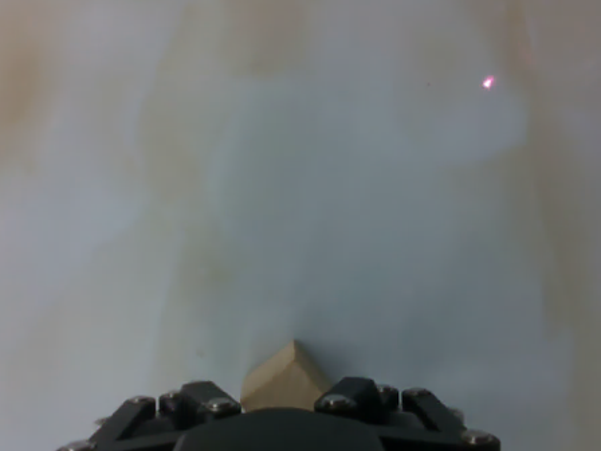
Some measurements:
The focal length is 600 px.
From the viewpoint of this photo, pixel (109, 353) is 27.6 cm away.
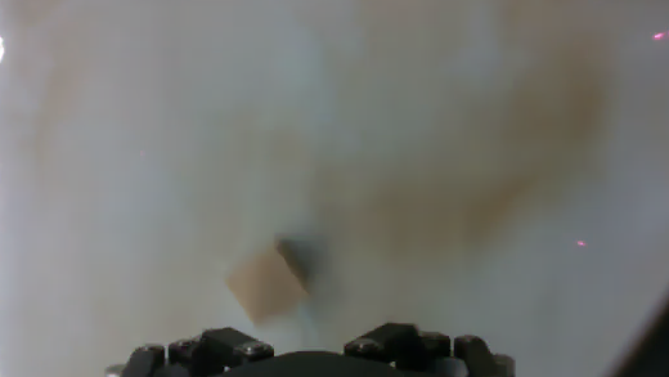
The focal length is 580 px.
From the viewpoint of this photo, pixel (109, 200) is 31.1 cm away.
